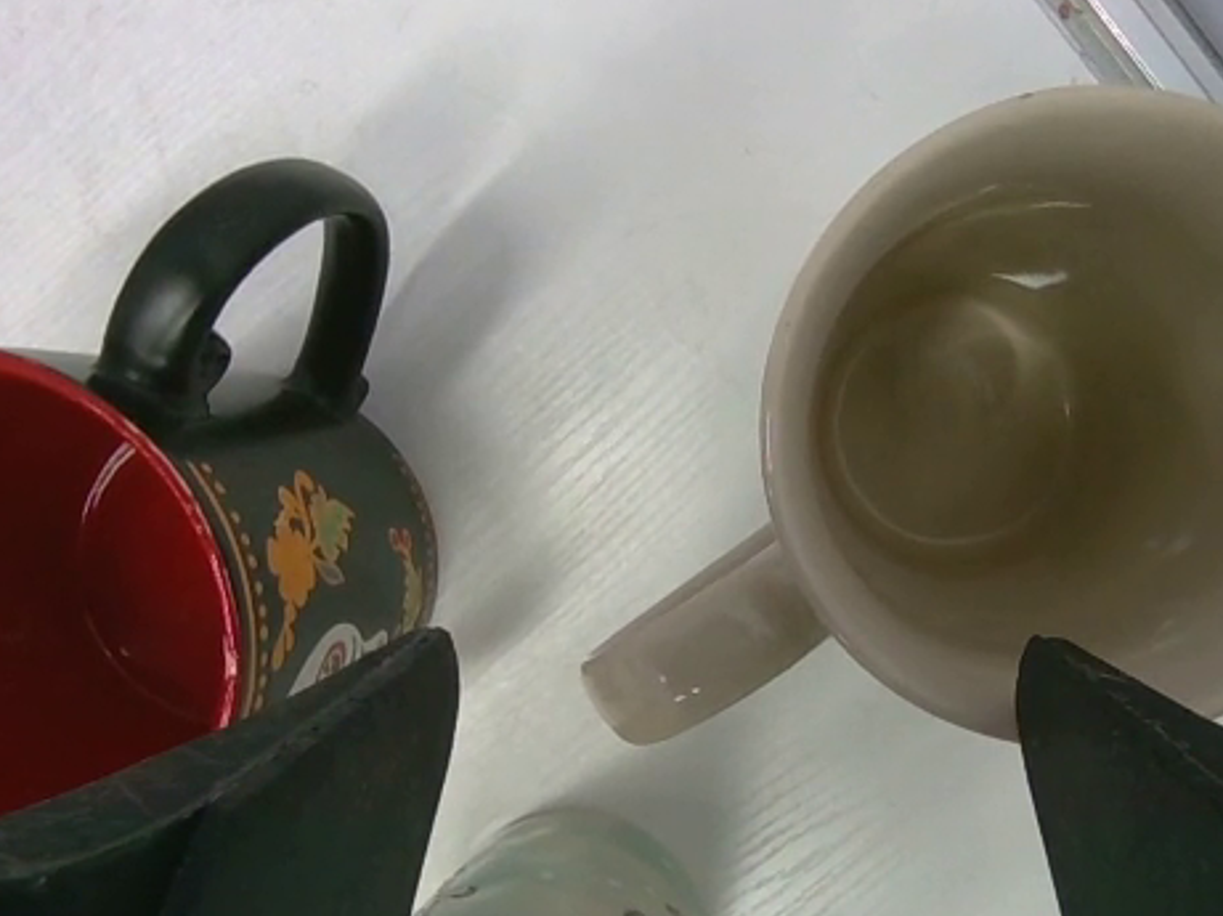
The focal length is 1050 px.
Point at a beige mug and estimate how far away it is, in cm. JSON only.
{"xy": [1081, 399], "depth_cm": 26.2}
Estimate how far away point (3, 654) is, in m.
0.248
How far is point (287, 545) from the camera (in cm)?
20.1
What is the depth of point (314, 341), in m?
0.252
